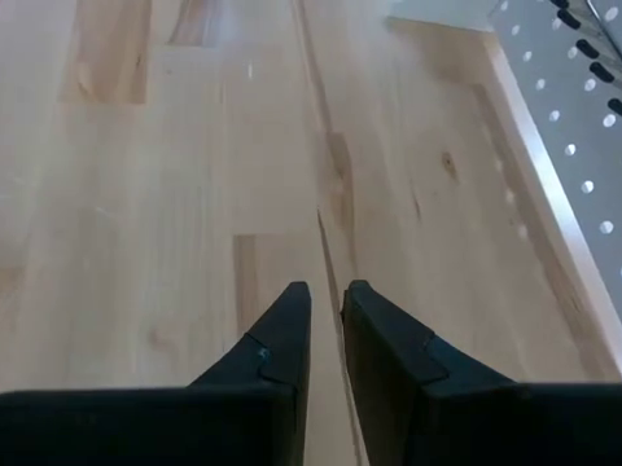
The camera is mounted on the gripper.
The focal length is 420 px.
Q1. How much more distant than the spot at (236, 328) is the spot at (508, 181)?
A1. ~72mm

Q2. How much more distant than the spot at (187, 264) is the spot at (403, 219)?
A2. ~36mm

Q3. How much more distant than the spot at (341, 149) is the spot at (451, 22)?
A3. ~79mm

Q4. Checking: how far is the spot at (521, 45) from my camera right now?
A4. ~282mm

